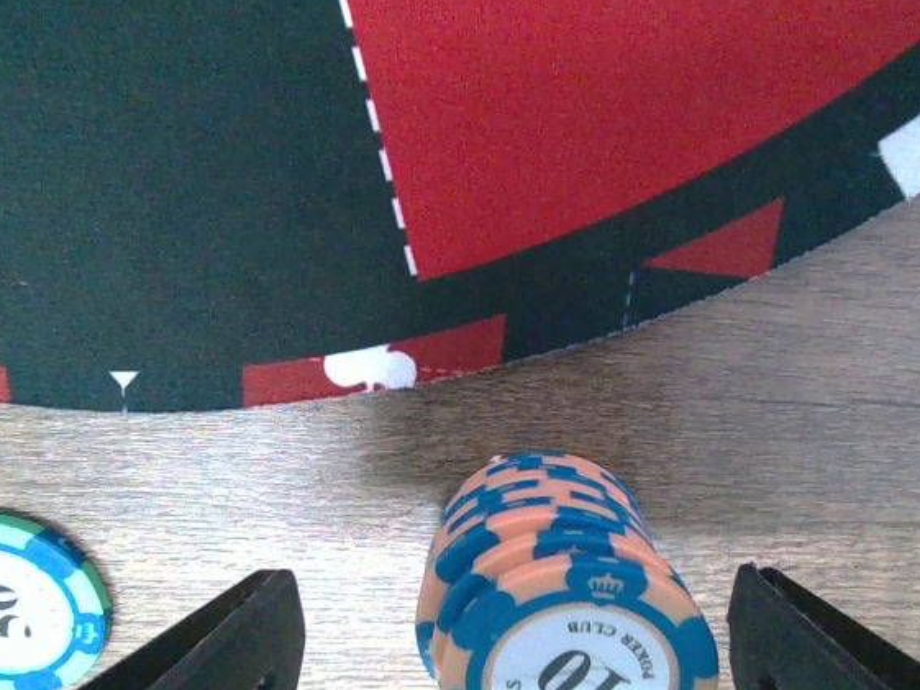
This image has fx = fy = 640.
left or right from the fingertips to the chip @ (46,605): Left
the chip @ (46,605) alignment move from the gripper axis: Left: 3.6 in / down: 0.8 in
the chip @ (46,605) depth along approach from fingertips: 0.8 in
